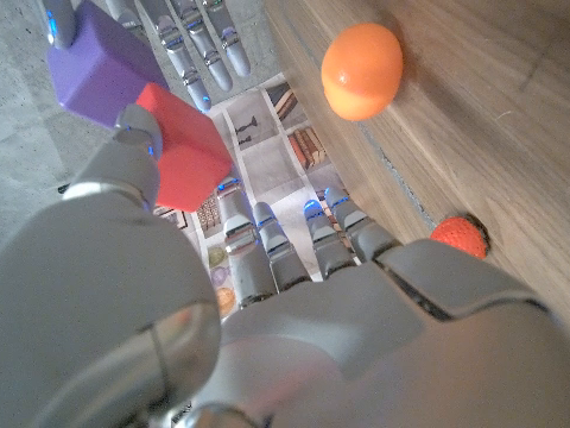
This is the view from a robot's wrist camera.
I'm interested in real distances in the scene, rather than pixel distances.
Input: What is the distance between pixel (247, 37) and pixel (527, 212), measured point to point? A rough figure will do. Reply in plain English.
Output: The segment joining pixel (247, 37) and pixel (527, 212) has a length of 848 millimeters.
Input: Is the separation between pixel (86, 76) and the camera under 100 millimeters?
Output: no
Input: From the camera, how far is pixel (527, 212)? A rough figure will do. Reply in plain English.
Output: The camera sees pixel (527, 212) at a depth of 171 millimeters.
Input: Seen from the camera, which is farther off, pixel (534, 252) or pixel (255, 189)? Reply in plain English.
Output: Of pixel (534, 252) and pixel (255, 189), the camera is farther from pixel (255, 189).
